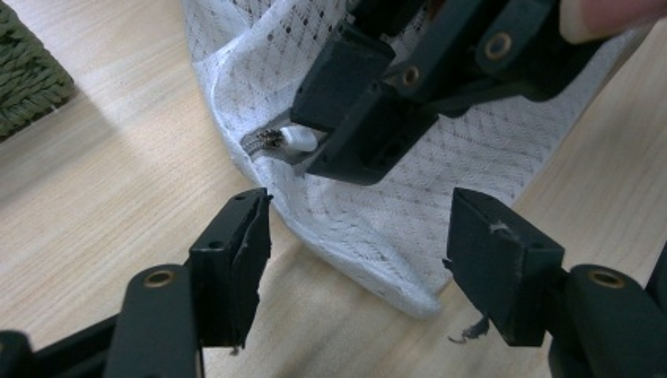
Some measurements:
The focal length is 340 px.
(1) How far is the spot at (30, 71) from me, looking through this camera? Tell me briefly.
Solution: Roughly 141 mm from the viewpoint.
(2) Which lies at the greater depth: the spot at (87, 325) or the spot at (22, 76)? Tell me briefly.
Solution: Looks like the spot at (22, 76).
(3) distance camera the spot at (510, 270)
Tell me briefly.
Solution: 68 mm, roughly.
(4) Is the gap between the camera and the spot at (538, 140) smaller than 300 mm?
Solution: yes
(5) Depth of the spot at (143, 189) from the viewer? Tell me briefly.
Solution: Estimated at 134 mm.
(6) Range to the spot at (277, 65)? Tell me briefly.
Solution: Around 129 mm.
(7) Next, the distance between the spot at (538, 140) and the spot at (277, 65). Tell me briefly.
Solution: Estimated: 113 mm.
